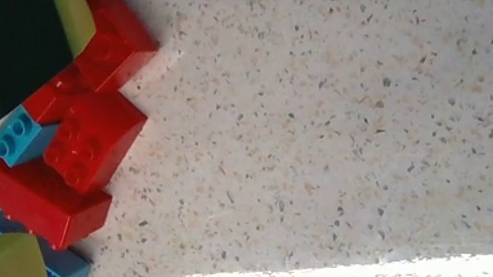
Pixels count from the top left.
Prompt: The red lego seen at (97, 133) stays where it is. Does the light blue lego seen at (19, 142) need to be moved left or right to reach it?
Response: right

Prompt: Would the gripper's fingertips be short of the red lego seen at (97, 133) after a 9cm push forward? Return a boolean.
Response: True

